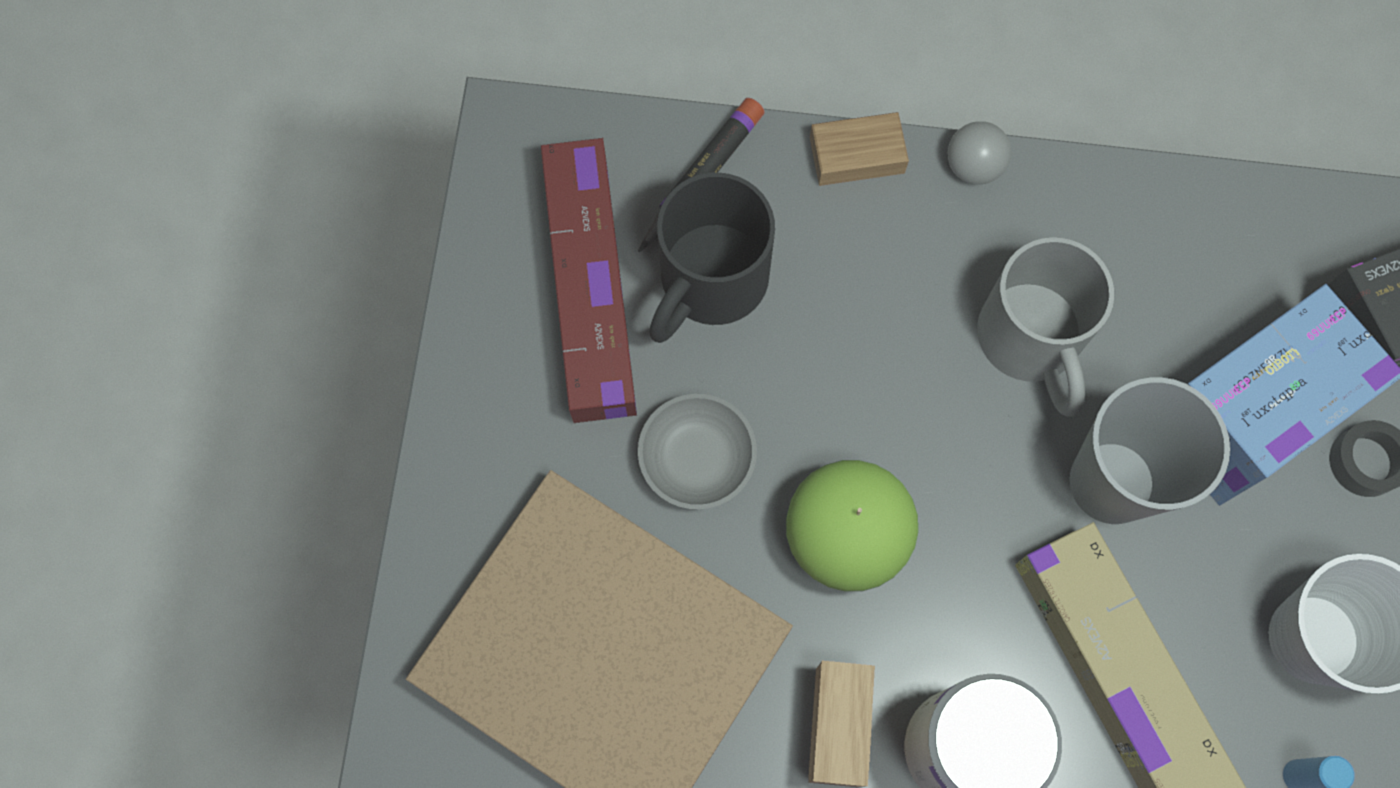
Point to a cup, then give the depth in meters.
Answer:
[1343, 626], 0.932 meters

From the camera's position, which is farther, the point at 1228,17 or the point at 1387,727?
the point at 1228,17

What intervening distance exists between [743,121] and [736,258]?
0.097 m

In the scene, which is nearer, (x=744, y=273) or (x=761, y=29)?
(x=744, y=273)

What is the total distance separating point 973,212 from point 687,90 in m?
0.837

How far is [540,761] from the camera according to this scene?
892 millimetres

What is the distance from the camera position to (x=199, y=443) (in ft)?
5.477

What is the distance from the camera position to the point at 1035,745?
81.0cm

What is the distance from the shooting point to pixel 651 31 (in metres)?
1.811

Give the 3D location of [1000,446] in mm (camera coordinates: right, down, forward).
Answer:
(198, 35, 969)

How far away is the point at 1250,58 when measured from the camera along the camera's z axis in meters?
1.799

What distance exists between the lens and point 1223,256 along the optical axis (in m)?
1.006

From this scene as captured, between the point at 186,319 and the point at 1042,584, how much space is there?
1158 mm

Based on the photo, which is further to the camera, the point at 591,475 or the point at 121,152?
the point at 121,152

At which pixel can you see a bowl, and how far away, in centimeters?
[697, 451], 96.5 centimeters

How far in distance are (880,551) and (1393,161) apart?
3.932 ft

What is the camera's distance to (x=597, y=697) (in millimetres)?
902

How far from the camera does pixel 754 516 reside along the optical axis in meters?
0.957

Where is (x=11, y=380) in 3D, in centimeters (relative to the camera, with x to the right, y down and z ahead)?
(-79.2, -1.6, 169.1)
